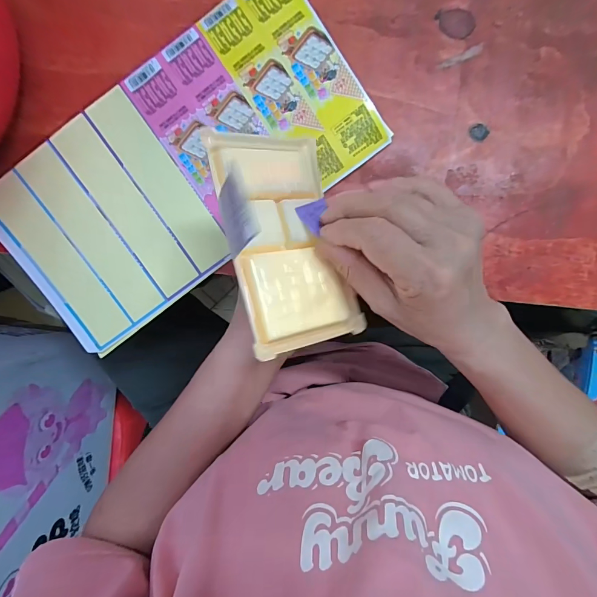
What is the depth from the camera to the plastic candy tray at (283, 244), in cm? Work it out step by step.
Opposite edges: (248, 134), (303, 348)
Physical span across the view ≈ 14.1 cm
Span in pixels = √((303 − 248)² + (348 − 134)²) = 221 px
Focal length ≈ 340 px
Depth = focal length × physical span ÷ span in pixels = 340 × 14.1 ÷ 221 = 21.7 cm
